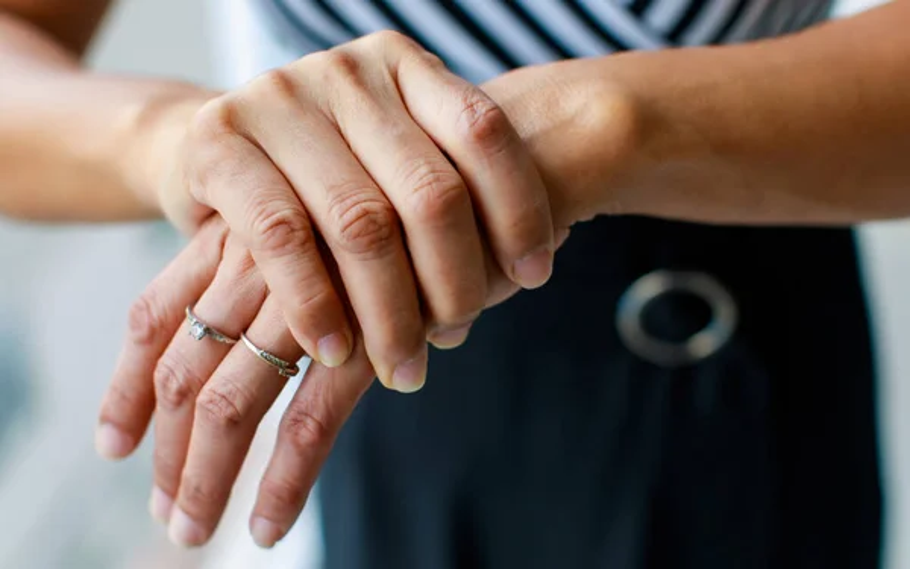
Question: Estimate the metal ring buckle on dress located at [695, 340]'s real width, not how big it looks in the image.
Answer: about 4.4 centimetres

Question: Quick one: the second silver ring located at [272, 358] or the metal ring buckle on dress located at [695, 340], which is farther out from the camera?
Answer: the metal ring buckle on dress

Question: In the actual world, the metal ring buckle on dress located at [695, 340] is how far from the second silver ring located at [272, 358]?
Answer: about 16.9 centimetres

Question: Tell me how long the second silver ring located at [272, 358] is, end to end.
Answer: about 2.0 centimetres

